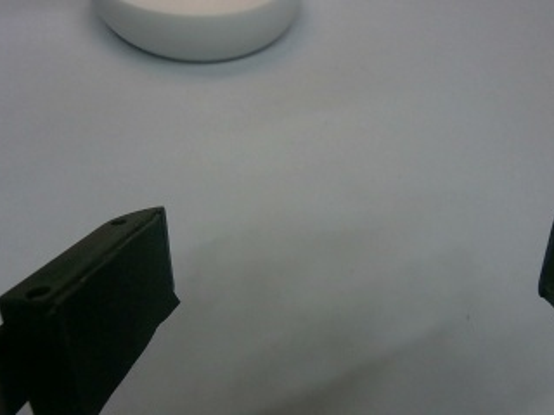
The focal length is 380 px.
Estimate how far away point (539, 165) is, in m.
0.196
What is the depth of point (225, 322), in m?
0.134
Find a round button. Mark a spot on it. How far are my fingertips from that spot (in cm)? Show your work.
Where the fingertips would meet: at (352, 232), depth ≈ 11.4 cm
Round button: at (180, 30), depth ≈ 19.0 cm
Ahead = object depth − fingertip depth = 19.0 − 11.4 = 7.6 cm
Right of the fingertips ≈ -8.1 cm
Down from the fingertips ≈ -9.8 cm
Straight-line distance = √(ahead² + right² + down²) = √(7.6² + (-8.1)² + (-9.8)²) = 14.8 cm
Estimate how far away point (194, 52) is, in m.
0.201
